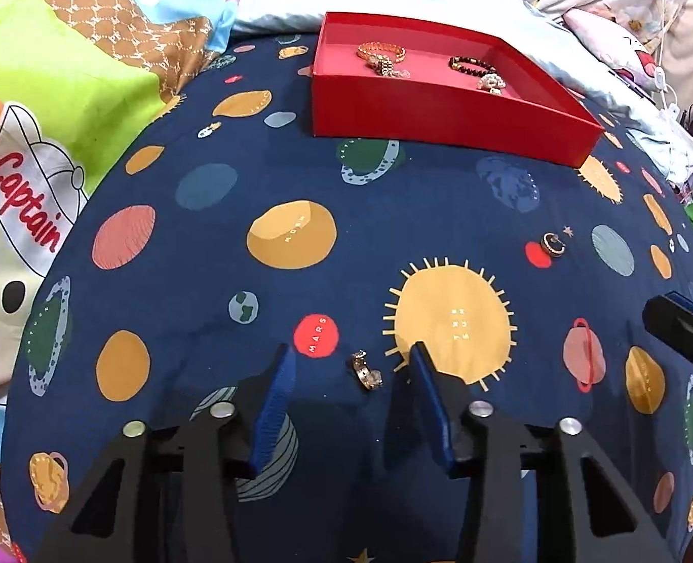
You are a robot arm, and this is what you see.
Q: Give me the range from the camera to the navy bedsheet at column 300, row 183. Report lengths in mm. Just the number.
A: 177
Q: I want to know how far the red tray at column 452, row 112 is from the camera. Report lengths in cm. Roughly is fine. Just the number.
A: 18
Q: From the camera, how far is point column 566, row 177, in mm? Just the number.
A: 206
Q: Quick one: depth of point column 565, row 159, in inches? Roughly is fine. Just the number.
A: 8
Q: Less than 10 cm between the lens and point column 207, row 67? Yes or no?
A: No
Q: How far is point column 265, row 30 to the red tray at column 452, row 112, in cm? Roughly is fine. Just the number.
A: 34
